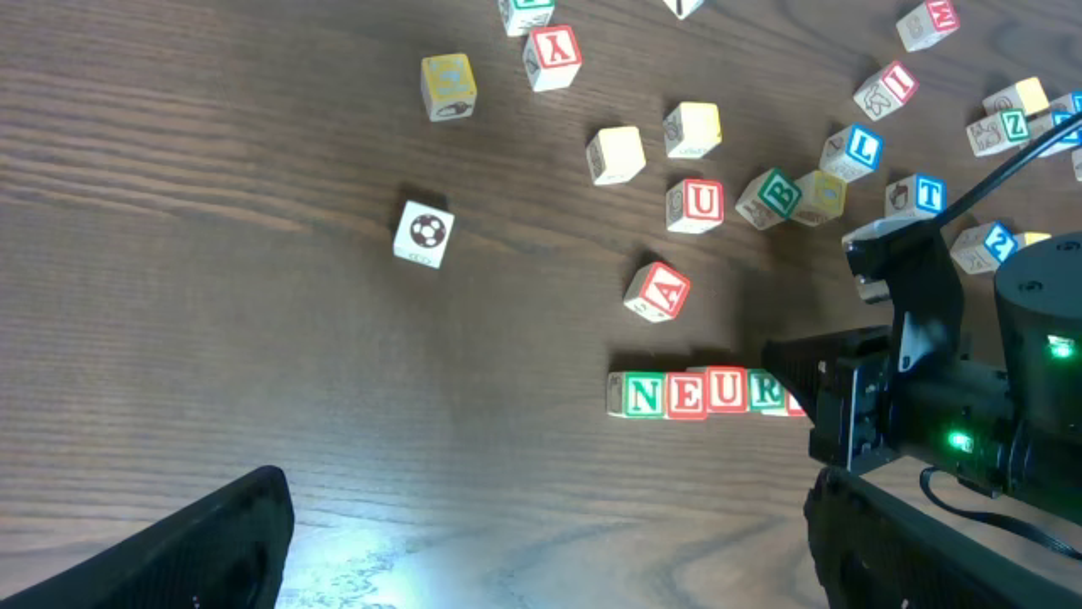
Q: If the yellow-faced cube seen at (x=448, y=85) stays put and the red-faced cube seen at (x=697, y=195) is nudged so they touch, which way is the red-faced cube seen at (x=697, y=195) nudged, right or left, as the camera sees it?
A: Left
Q: If a vertical line is drawn on the image halfway between the red-faced cube seen at (x=697, y=195) and the yellow-faced cube seen at (x=448, y=85), is the yellow-faced cube seen at (x=448, y=85) to its left or right?
A: Left
